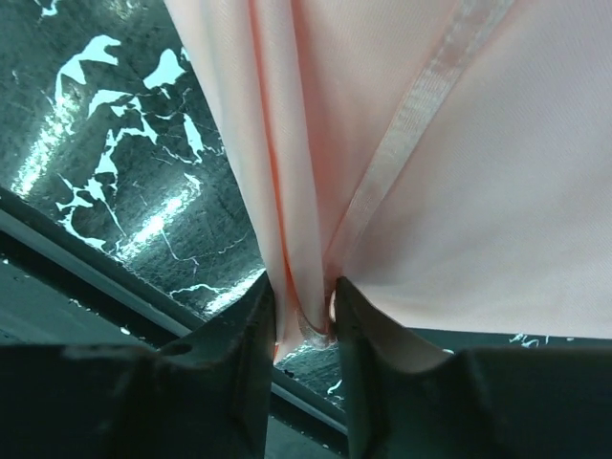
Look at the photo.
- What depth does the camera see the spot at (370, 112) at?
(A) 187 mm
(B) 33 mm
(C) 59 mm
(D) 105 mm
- D
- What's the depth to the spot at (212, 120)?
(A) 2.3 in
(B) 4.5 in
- B
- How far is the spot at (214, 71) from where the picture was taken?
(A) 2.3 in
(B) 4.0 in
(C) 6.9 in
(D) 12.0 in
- B
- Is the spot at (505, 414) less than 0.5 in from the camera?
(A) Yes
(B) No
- B
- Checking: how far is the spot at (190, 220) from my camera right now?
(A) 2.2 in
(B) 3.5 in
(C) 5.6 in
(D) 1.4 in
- C
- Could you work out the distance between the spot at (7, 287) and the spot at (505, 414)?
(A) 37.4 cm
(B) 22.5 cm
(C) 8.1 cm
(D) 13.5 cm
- B
